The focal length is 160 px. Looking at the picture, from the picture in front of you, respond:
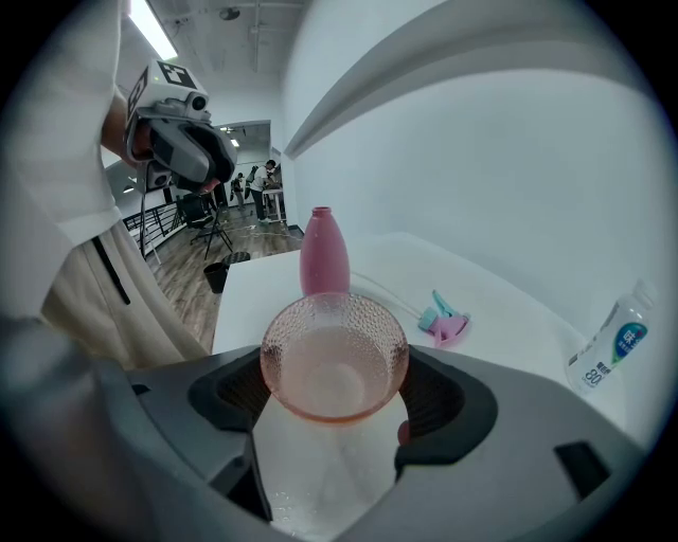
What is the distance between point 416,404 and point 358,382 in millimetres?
34

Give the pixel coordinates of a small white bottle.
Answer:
(614, 345)

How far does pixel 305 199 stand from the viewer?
2.268 metres

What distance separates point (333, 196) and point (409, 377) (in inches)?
56.40

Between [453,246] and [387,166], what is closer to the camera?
[453,246]

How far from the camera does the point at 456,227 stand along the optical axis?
0.442 meters

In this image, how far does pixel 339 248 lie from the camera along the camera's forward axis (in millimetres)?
227

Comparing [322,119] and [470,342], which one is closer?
[470,342]

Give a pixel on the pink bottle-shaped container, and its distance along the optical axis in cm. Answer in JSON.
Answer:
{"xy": [323, 254], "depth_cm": 21.7}

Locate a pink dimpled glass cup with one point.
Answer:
(334, 348)

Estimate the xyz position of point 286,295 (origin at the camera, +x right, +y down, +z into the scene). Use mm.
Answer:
(-91, 52, 287)

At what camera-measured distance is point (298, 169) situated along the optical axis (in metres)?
2.420

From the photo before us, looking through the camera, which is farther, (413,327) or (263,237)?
(263,237)

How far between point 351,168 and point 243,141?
5477 mm

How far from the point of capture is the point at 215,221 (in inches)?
88.20

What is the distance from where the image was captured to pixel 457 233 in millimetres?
443

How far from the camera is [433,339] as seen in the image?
0.194 m

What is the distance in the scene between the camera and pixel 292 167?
2710 mm

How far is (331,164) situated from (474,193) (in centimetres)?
116.5

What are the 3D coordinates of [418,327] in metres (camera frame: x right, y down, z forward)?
(0.123, 0.089, 0.215)
